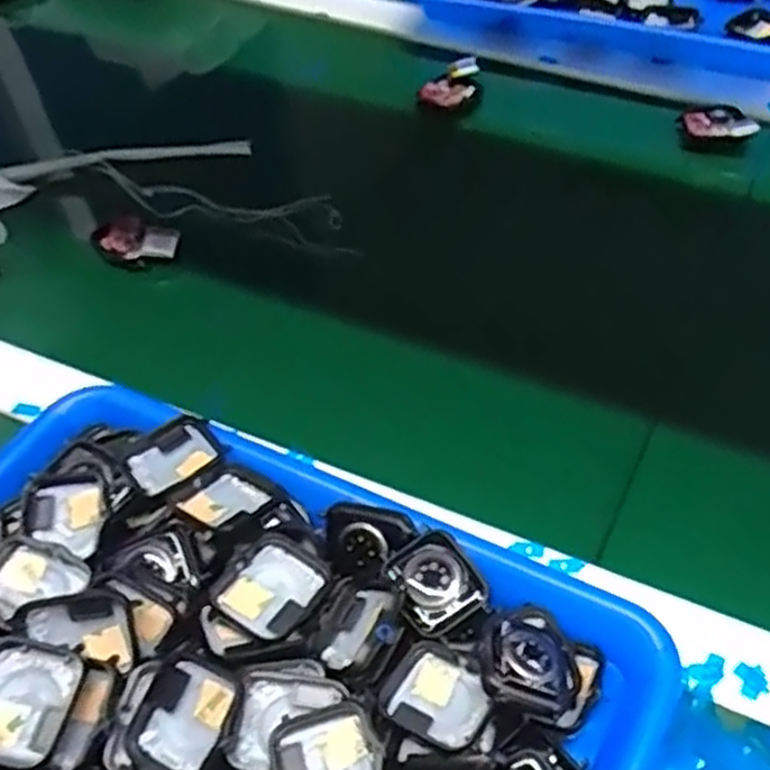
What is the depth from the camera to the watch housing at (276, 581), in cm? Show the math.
Edges: (307, 543), (234, 626)
Physical span parallel to the image plane ≈ 4.6 cm
Apparent span = sqrt((307 - 234)^2 + (626 - 543)^2) = 111 px
Focal length ≈ 820 px
Distance = focal length * physical span / apparent span = 820 * 4.6 / 111 = 34.0 cm
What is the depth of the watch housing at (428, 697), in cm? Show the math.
Edges: (392, 672), (485, 723)
Physical span parallel to the image plane ≈ 4.2 cm
Apparent span = sqrt((485 - 392)^2 + (723 - 672)^2) = 106 px
Distance = focal length * physical span / apparent span = 820 * 4.2 / 106 = 32.5 cm
